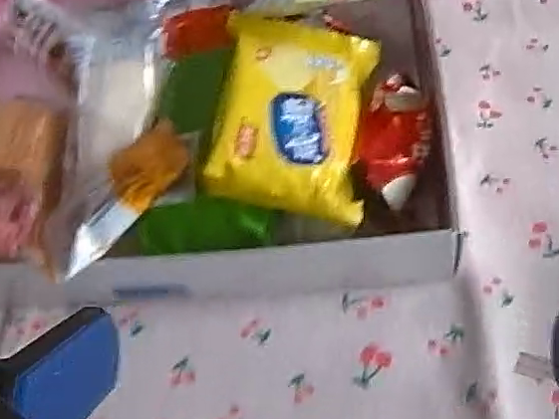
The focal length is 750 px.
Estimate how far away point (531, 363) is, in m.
0.269
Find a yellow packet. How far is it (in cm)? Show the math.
Pixel: (294, 88)
Edges: (221, 105), (355, 131)
Size in pixels = sqrt((355 - 221)^2 + (131 - 105)^2) = 136 px
True size: about 5.4 cm
Depth = focal length * true size / size in pixels = 750 * 5.4 / 136 = 29.8 cm
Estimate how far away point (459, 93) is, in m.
0.379
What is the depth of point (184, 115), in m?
0.309
